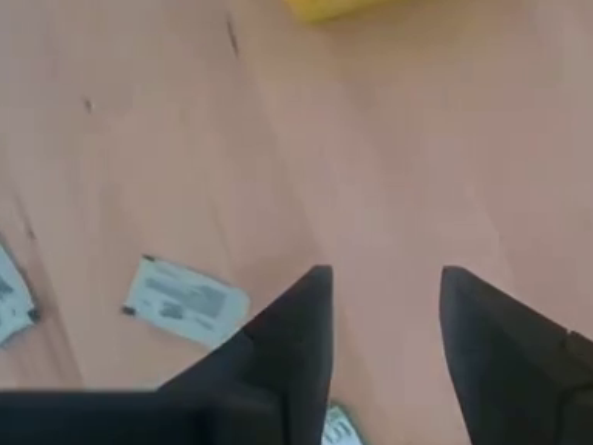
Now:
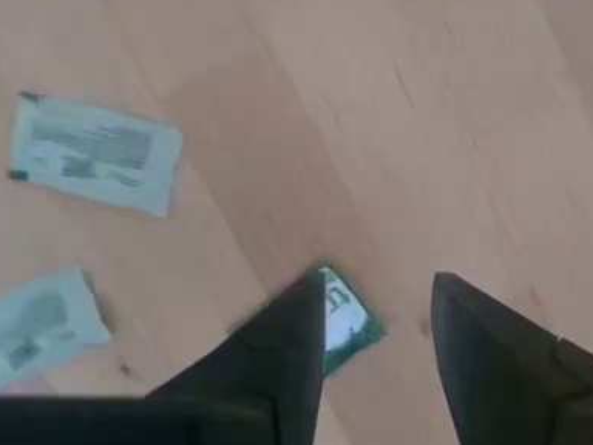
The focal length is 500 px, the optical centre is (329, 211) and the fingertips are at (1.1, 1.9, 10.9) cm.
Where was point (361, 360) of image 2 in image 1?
out of view
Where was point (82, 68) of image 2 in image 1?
[189, 244]
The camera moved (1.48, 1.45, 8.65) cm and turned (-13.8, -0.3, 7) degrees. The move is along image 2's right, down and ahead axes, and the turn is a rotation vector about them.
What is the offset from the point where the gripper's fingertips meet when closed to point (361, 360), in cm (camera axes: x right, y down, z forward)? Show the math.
In image 1: out of view, so can't triangulate
Depth by eye ≈ 19.8 cm
Right of the camera = (x - centre x) * depth / focal length = (361 - 329) * 19.8 / 500 = 1.3 cm
Down from the camera = (y - centre y) * depth / focal length = (360 - 211) * 19.8 / 500 = 5.9 cm
Offset = (right, down, depth) - fingertips = (1.3, 5.9, 19.8) - (1.1, 1.9, 10.9) = (0.2, 4.0, 8.9) cm
Would the fingertips close on that exact spot? no
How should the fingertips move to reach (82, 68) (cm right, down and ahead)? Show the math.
In image 1: (189, 244)
Lens distortion: small
Without the rotation = (189, 244) rotated by (13.8, 0.3, -7) degrees = (188, 140)
Parallax in x = 188 - 82 = 106 px
Pixels from centre = 188 - 329 = -141 px
Depth = (focal length * move right - pixels from centre * move ahead) / parallax = (500 * 1.48 - (-141) * 8.65) / 106 = (740 - (-1219.65)) / 106 = 1959.65 / 106 = 18.5 cm
Right of the camera = (x - centre x) * depth / focal length = (82 - 329) * 18.5 / 500 = -9.1 cm
Down from the camera = (y - centre y) * depth / focal length = (68 - 211) * 18.5 / 500 = -5.3 cm
Offset = (right, down, depth) - fingertips = (-9.1, -5.3, 18.5) - (1.1, 1.9, 10.9) = (-10.2, -7.2, 7.6) cm
Would the fingertips close on that exact spot? no
